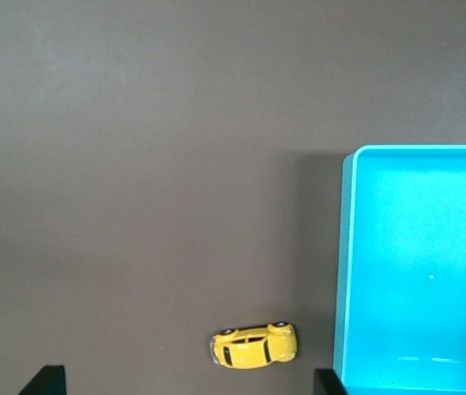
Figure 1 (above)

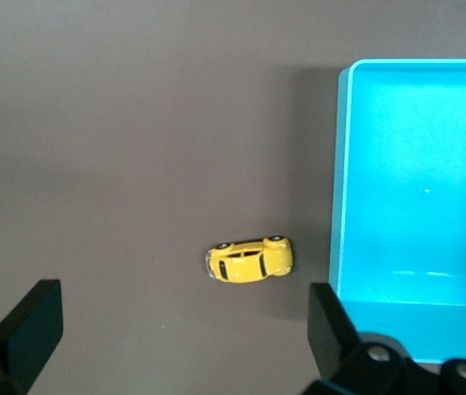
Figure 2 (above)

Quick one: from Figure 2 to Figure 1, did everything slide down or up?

down

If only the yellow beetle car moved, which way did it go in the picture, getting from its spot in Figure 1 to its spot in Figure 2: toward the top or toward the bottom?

toward the top

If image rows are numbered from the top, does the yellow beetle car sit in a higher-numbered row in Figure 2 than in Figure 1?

no

